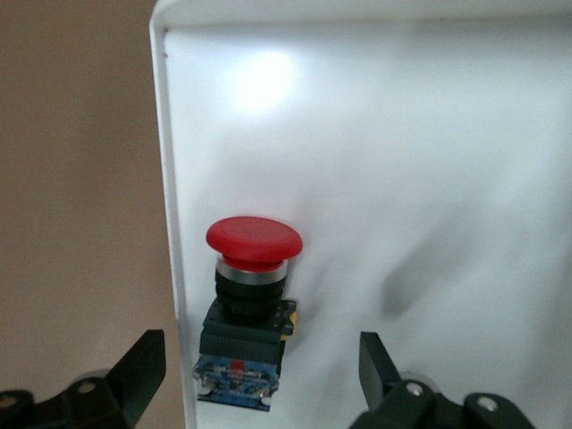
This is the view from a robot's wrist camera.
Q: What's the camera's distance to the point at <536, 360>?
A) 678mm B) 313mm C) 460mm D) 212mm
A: D
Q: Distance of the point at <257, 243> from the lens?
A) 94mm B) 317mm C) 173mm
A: C
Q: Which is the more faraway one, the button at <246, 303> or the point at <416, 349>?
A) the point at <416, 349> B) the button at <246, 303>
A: A
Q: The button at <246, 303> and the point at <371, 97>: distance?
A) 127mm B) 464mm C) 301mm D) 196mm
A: A
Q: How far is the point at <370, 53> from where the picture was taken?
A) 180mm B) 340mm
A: A
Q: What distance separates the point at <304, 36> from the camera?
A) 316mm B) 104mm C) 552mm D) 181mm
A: D
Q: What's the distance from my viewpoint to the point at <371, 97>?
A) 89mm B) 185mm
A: B
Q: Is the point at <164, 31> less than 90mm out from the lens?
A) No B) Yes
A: A
